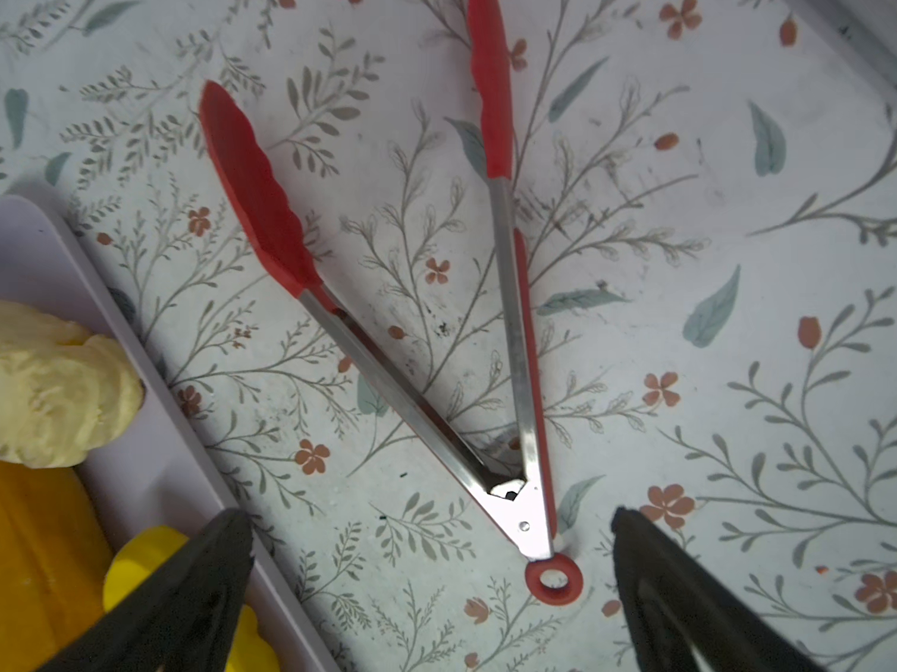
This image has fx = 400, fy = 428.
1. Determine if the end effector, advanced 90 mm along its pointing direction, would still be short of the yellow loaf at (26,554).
no
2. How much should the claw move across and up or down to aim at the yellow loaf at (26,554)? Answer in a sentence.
To face the yellow loaf at (26,554) head-on, the hand should translate 194 mm left and 99 mm down.
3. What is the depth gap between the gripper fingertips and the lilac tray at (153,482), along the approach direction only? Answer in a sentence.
Counting only the direction the gripper points, the lilac tray is ahead of the jaw tips by 96 mm.
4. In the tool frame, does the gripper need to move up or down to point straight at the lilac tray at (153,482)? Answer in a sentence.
For pointing at the lilac tray at (153,482), the required vertical shift in gripper coordinates is down.
